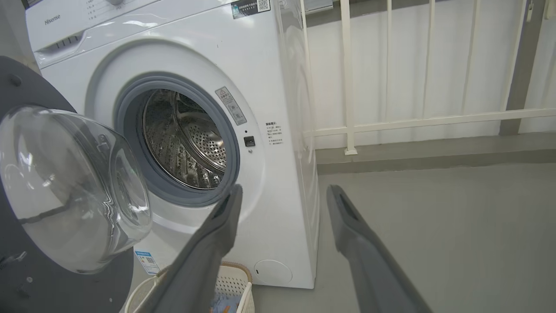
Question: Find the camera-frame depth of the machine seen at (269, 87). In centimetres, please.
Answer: 37.9 cm.

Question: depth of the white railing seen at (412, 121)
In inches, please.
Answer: 43.9 in.

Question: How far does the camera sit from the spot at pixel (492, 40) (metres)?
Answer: 0.909 m.

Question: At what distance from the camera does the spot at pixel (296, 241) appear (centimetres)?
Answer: 50.8 cm.

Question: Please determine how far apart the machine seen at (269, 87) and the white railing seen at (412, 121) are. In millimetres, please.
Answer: 1036 mm.

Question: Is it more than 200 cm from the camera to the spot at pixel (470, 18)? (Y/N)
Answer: N.

